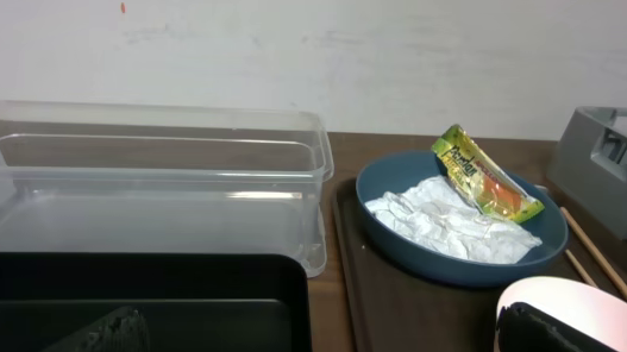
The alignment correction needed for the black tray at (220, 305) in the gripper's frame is 79 mm to the left and 146 mm down.
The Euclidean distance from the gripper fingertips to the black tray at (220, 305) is 232 mm.
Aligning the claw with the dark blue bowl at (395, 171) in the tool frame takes 88 mm to the right and 111 mm down.
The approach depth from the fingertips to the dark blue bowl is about 347 mm.
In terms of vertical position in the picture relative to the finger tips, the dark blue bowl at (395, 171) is further up.
